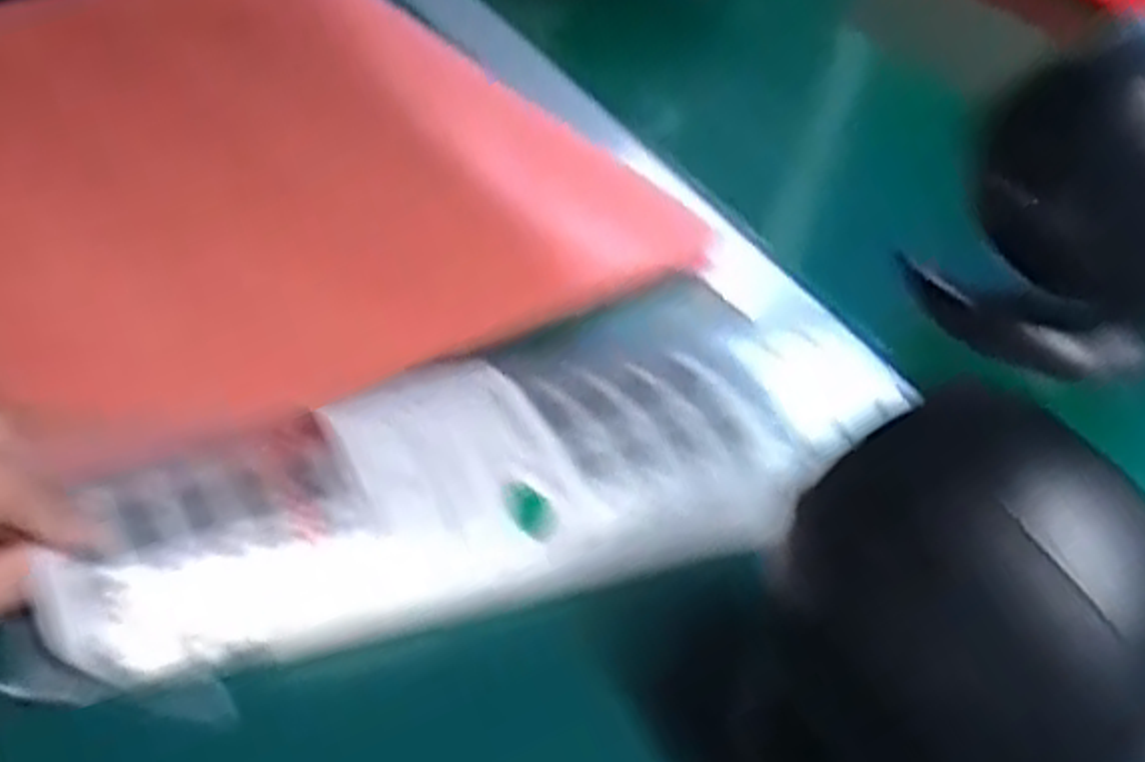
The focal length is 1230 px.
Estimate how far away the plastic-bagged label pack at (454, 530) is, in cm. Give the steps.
Edges: (0, 639), (911, 399)
Real size ≈ 33.1 cm
Size in pixels = √((911 − 0)² + (639 − 399)²) = 942 px
Distance from the camera = focal length × real size ÷ size in pixels = 1230 × 33.1 ÷ 942 = 43.2 cm
